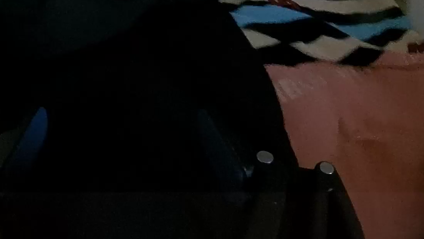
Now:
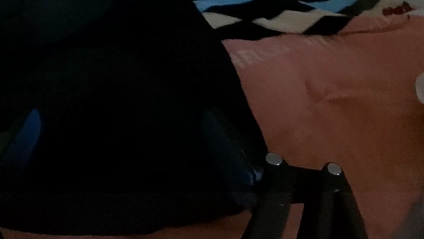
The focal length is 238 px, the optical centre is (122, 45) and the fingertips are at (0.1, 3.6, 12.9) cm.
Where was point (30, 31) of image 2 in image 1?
[52, 36]
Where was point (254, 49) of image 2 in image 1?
[294, 79]
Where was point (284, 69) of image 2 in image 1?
[320, 104]
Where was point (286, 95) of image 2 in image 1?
[320, 134]
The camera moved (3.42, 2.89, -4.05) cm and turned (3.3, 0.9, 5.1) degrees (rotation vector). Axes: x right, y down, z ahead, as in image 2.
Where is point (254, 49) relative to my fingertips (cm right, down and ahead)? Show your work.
Same point in image 1: (294, 79)
Lens distortion: too large to triangulate
Estimated depth ~ 26.0 cm
Right of the camera ~ 16.4 cm
Down from the camera ~ 0.5 cm
From the fingertips = (right, down, depth) - fingertips = (16.4, 0.5, 26.0) - (0.1, 3.6, 12.9) = (16.3, -3.1, 13.1) cm
Would the fingertips close on that exact spot? no
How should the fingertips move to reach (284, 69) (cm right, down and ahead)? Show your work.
Same point in image 1: (320, 104)
Lens distortion: too large to triangulate
Estimated depth ~ 22.7 cm
Right of the camera ~ 18.9 cm
Down from the camera ~ 2.8 cm
From the fingertips = (right, down, depth) - fingertips = (18.9, 2.8, 22.7) - (0.1, 3.6, 12.9) = (18.8, -0.8, 9.8) cm
Would the fingertips close on that exact spot? no
